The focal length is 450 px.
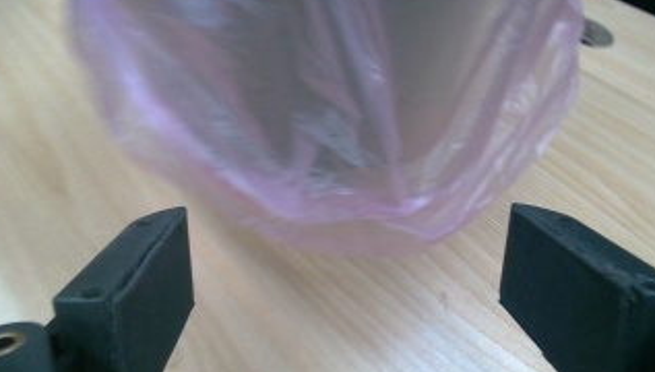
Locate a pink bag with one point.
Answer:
(329,98)

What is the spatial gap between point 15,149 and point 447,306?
0.738 ft

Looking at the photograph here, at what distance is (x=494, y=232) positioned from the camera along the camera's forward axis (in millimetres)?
227

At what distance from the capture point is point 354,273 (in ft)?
0.66

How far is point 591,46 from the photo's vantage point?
365mm

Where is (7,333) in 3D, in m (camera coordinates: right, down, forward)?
(-0.046, 0.021, 0.061)

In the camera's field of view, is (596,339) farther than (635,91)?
No

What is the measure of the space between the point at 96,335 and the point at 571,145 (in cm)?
28.6

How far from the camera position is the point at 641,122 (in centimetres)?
30.5

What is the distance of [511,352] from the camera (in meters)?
0.19

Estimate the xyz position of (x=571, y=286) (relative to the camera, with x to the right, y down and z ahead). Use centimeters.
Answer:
(4.3, 1.8, 7.9)

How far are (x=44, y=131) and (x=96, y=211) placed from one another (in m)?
0.07

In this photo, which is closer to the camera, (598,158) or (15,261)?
(15,261)

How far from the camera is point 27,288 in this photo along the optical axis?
0.18m

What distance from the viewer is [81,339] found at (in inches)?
2.50

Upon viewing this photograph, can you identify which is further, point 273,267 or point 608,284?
point 273,267

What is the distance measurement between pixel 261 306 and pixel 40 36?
0.24m

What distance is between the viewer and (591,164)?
270 mm
